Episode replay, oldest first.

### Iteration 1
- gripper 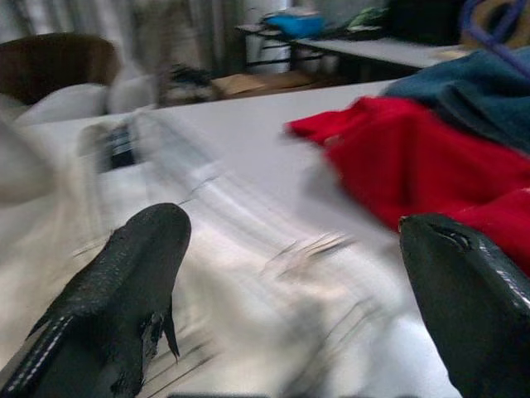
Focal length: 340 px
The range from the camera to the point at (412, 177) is 261 mm.
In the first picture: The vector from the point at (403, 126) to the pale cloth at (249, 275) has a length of 175 mm.
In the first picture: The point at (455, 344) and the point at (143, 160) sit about 171 mm from each other.

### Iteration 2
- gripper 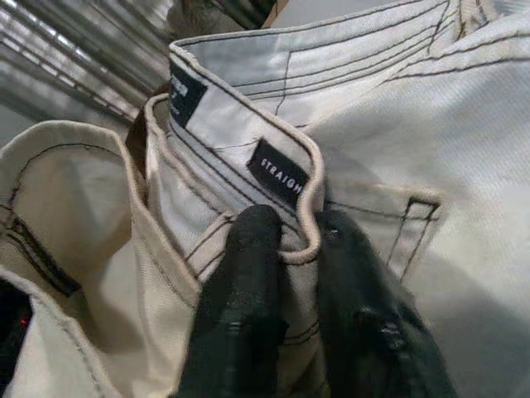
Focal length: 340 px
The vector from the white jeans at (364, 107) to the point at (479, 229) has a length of 47 mm.
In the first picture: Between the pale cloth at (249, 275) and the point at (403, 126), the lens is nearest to the pale cloth at (249, 275).
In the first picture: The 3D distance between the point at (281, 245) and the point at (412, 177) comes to 134 mm.
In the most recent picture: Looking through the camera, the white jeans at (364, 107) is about 103 mm away.
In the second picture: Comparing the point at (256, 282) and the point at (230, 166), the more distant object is the point at (230, 166).
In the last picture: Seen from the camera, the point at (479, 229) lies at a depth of 84 mm.
